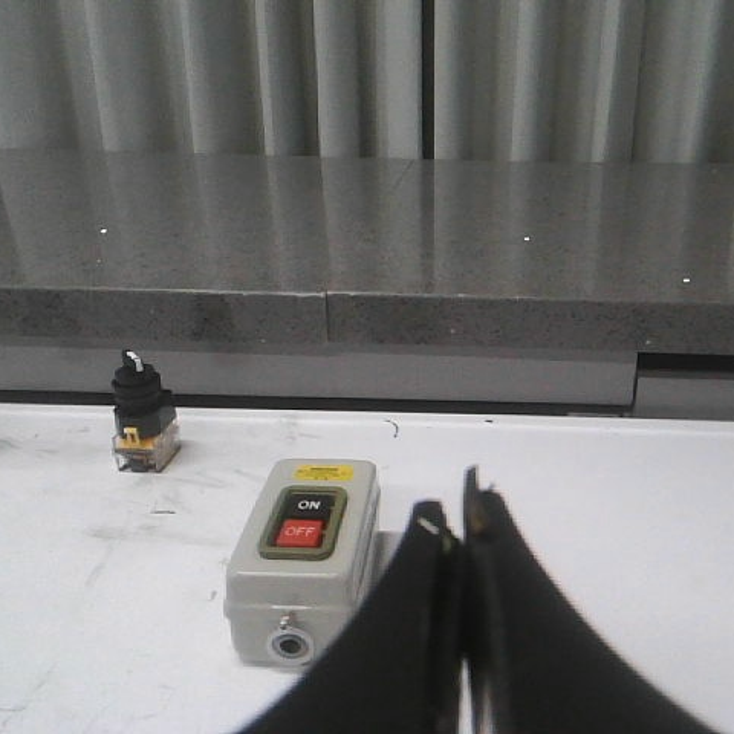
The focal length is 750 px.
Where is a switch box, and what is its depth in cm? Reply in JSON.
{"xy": [300, 572], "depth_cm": 32.1}
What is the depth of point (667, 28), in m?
1.052
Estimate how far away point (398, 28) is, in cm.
104.0
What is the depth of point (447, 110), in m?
1.075
